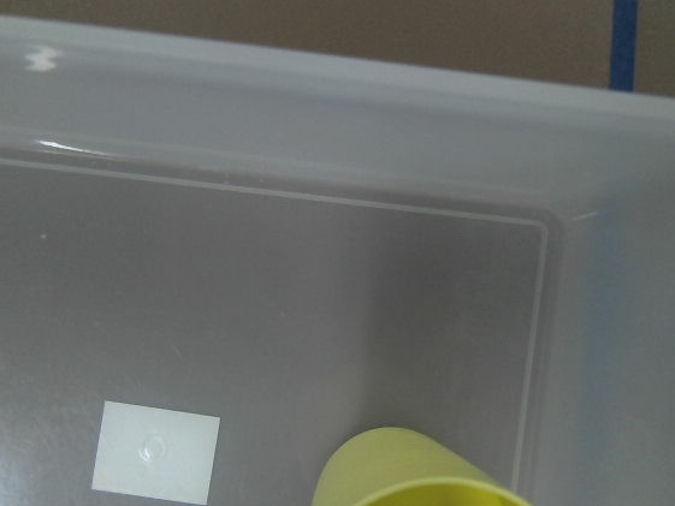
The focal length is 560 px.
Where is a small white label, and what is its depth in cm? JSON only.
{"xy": [155, 452], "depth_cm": 21.8}
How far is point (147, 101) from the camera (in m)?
0.16
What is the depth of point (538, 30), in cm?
21.8
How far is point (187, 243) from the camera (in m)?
0.22
